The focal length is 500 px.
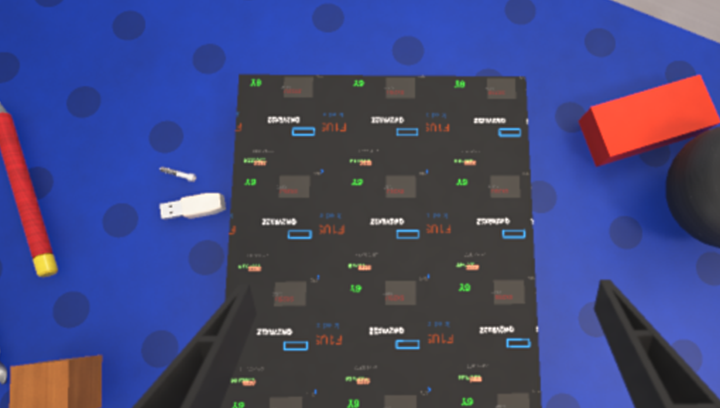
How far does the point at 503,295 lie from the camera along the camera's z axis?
0.255m

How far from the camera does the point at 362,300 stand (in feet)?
0.861

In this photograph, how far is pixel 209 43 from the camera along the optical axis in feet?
1.057

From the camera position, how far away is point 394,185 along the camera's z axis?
27.3 cm

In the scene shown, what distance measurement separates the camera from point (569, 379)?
0.262 meters

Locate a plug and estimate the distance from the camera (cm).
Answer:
(194, 206), 29.2 cm

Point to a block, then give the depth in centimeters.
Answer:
[648, 120], 26.4 centimeters

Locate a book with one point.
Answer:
(381, 311)

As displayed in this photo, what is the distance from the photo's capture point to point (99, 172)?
1.022ft

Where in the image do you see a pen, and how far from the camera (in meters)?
(23,192), 0.304 meters

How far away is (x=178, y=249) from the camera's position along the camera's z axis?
0.298 metres

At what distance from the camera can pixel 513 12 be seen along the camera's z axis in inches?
12.14
